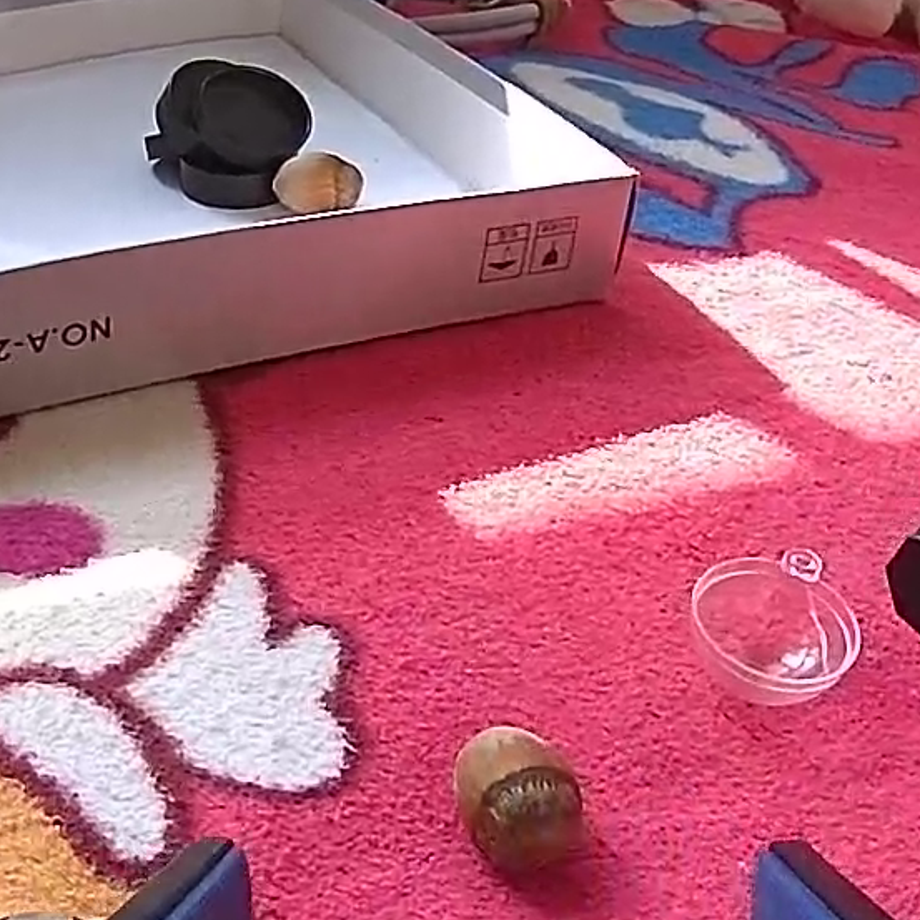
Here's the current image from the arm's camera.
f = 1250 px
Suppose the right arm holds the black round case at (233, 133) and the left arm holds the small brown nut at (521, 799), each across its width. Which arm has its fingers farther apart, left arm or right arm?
Right arm
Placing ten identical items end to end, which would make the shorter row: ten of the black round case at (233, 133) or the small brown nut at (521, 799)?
The small brown nut
